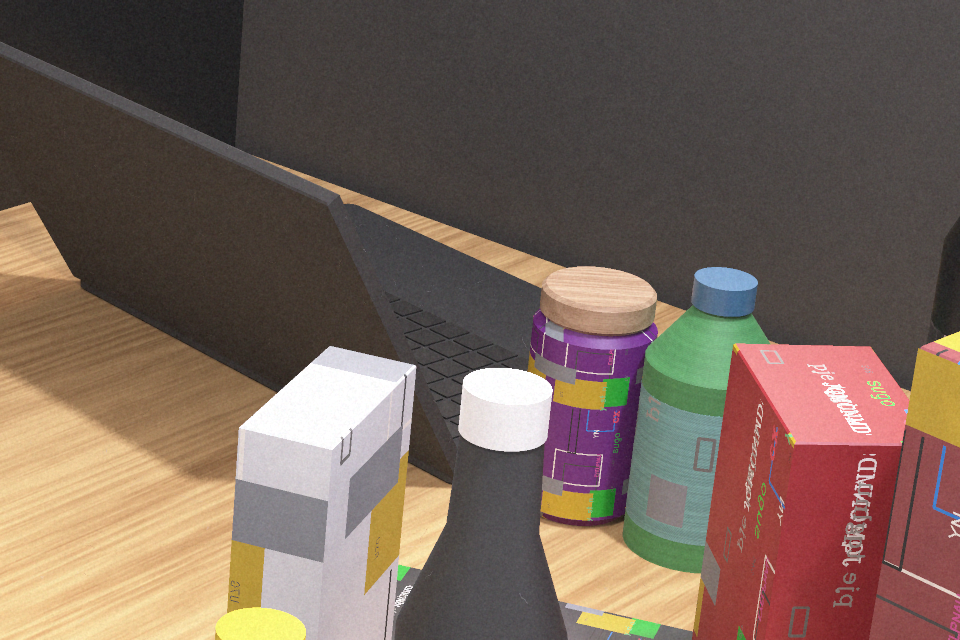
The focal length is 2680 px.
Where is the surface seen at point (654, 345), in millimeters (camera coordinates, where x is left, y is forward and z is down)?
(-83, 1274, 12)

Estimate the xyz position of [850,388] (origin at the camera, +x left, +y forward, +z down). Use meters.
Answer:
(-0.147, 1.062, 0.027)

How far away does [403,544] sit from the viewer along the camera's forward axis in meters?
1.282

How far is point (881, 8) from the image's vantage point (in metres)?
1.476

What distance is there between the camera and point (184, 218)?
1346mm

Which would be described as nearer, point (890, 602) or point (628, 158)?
point (890, 602)

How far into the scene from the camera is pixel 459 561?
901 mm

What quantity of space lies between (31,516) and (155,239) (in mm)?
189

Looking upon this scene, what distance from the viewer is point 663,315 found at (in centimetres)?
158.4

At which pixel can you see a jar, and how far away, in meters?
(590, 387), 1.283 meters

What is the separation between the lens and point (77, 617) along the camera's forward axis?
1.188 metres

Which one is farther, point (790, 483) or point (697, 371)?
point (697, 371)

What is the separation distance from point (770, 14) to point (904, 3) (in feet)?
0.284

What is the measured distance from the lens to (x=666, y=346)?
126.4 cm

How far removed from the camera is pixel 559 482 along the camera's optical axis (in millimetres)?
1304

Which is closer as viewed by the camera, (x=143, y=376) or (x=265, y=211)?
(x=265, y=211)

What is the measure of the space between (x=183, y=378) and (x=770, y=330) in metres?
0.359

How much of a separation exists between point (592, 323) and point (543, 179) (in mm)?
388

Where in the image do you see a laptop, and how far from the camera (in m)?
[252, 252], 1.313 m
